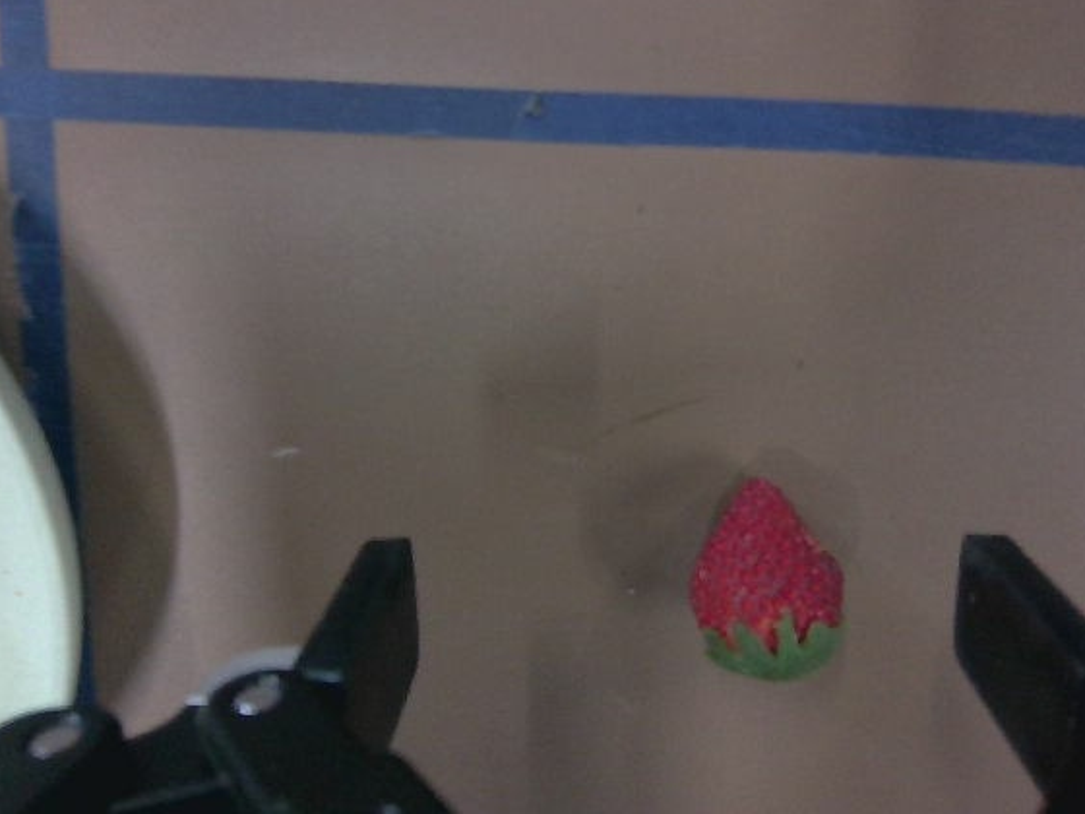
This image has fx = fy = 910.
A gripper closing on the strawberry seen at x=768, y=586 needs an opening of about 3 cm.
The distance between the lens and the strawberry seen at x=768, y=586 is 18 cm.
